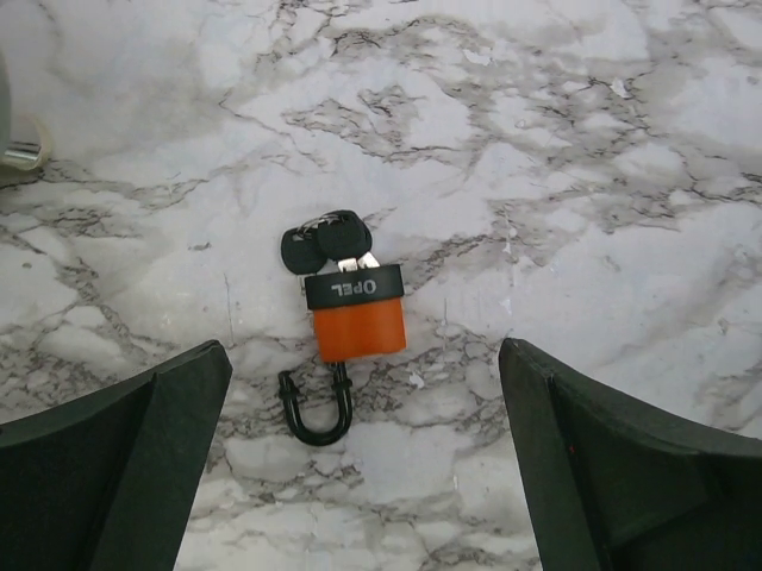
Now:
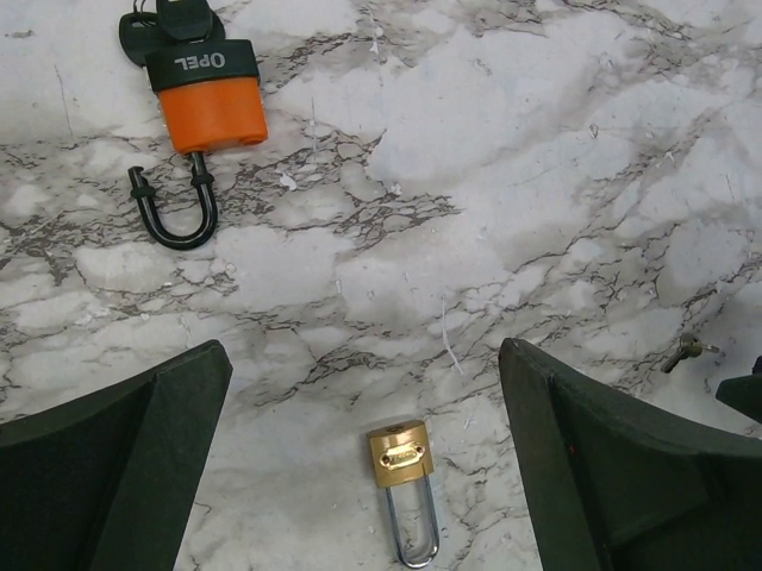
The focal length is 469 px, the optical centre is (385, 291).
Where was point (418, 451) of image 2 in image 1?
out of view
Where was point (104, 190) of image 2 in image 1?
[254, 387]
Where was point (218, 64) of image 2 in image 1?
[369, 291]
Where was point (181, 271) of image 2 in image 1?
[314, 463]
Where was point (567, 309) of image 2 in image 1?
hidden
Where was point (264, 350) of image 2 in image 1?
[382, 541]
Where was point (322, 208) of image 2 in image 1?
[446, 406]
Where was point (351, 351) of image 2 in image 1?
[463, 546]
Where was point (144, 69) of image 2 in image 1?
[299, 278]
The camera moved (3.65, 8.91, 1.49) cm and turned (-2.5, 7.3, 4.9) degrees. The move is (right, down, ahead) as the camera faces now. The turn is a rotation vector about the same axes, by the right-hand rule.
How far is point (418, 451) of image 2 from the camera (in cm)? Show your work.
Same point in image 1: out of view, so can't triangulate
Depth ≈ 23.2 cm
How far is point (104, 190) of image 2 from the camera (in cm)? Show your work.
Same point in image 1: (254, 387)
Lens distortion: small
Without the rotation = (254, 387) rotated by (2.5, -7.3, -4.9) degrees = (197, 383)
Parallax in y = 383 − 190 = 193 px
Pixels from centre = 383 − 291 = 92 px
Depth = (focal length × move down − pixels from centre × move ahead) / parallax = (469 × 8.91 − 92 × 1.49) / 193 = (4178.79 − 137.08) / 193 = 4041.71 / 193 = 20.9 cm
